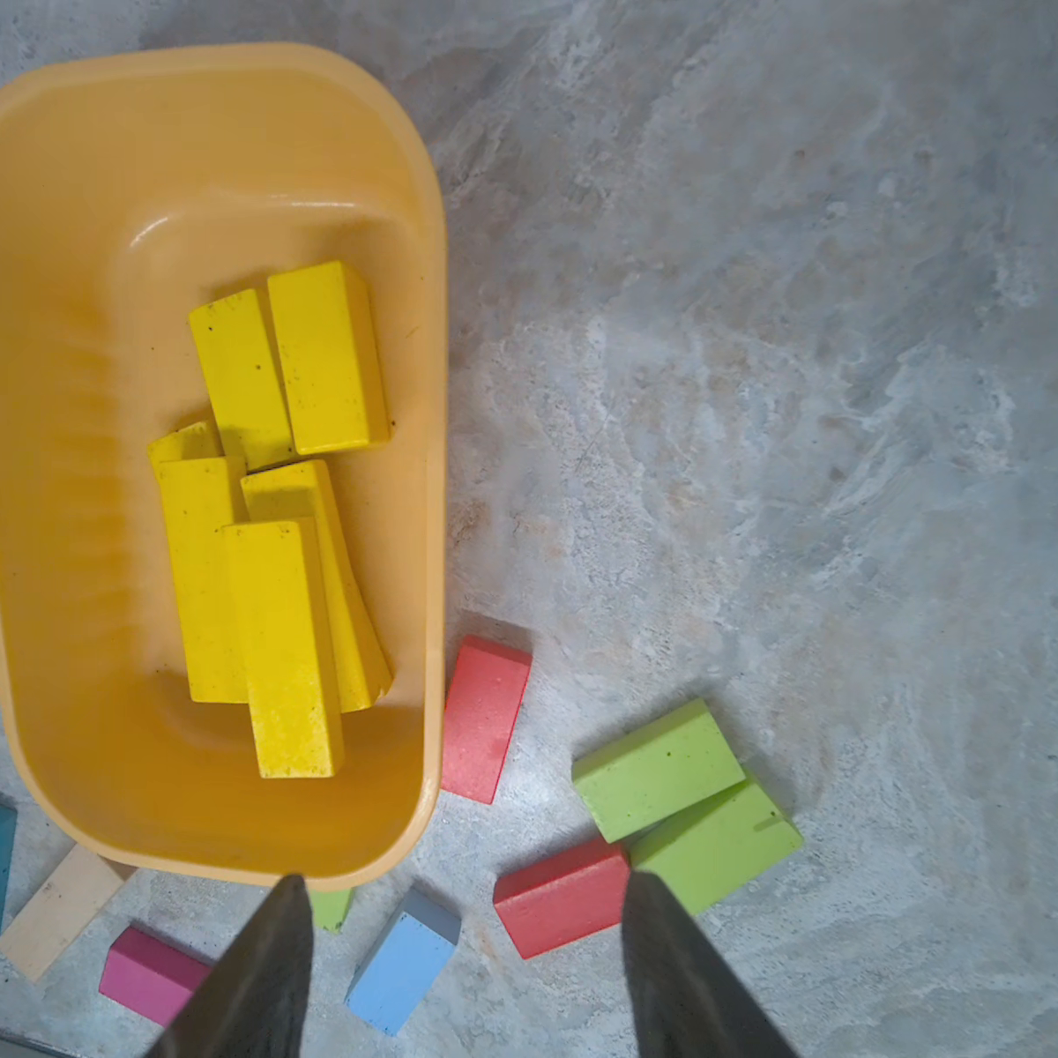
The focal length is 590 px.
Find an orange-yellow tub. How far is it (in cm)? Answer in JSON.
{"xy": [153, 178], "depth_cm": 21.8}
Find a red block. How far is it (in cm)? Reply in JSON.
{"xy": [559, 897], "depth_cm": 25.0}
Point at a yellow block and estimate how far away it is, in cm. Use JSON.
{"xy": [271, 548], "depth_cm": 20.6}
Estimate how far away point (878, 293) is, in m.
0.208
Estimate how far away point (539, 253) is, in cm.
22.2
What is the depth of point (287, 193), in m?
0.226
